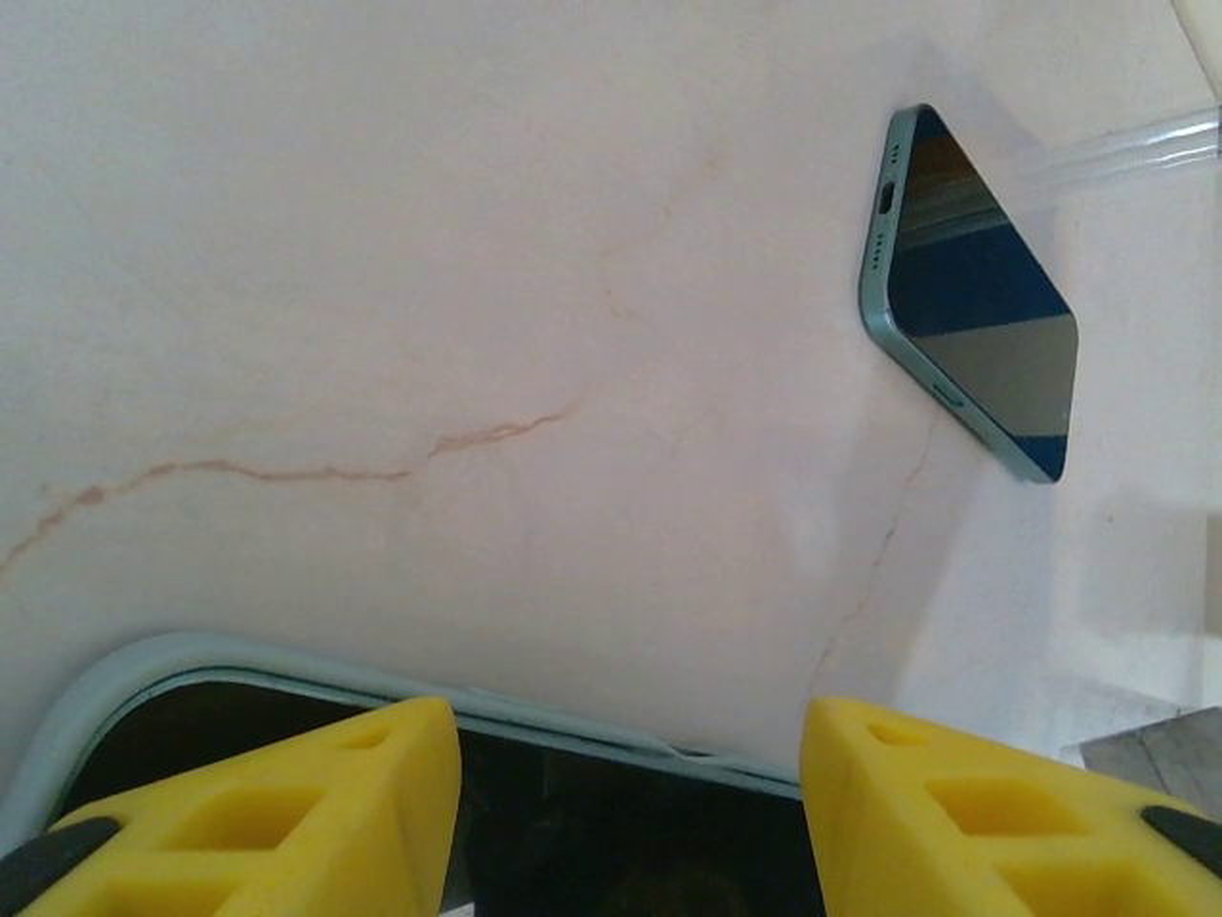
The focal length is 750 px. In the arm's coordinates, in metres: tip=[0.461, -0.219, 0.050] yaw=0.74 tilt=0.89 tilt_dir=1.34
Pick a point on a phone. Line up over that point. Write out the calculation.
Phone: at (961, 304)
Spot straight below the gripper: (482, 686)
Gap right in the image ~ 0.164 m
Gap up in the image ~ 0.080 m
Image right, in the arm's axes = (cos(yaw), sin(yaw)) = (cos(0.74), sin(0.74)) = (0.738, 0.674)
Image up, in the arm's axes = (-sin(yaw), cos(yaw)) = (-0.674, 0.738)
Move = gap right * image right + gap up * image up = 0.164 * (0.738, 0.674) + 0.080 * (-0.674, 0.738) = (0.067, 0.170) m
Target = tip + move = (0.461, -0.219) + (0.067, 0.170) = (0.528, -0.049) m
Distance to move = sqrt(0.067**2 + 0.170**2) = 0.183 m
Lined up to begin with (within 0.02 m)? 0.183 >= 0.02, so no
